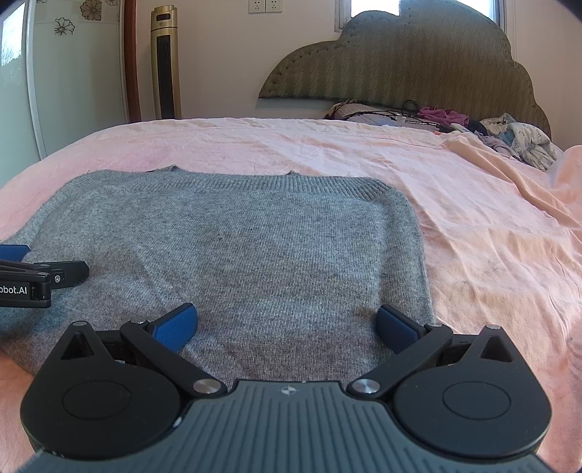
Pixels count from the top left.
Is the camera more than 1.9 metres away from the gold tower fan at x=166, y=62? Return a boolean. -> false
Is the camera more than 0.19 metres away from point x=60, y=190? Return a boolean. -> true
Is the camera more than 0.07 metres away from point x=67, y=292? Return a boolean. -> true
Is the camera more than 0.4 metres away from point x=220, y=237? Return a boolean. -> false
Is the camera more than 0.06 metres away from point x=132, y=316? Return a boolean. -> true
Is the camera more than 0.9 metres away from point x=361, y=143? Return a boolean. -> false
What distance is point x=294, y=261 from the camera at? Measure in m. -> 0.165 metres
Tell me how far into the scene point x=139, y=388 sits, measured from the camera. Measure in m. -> 0.052 metres
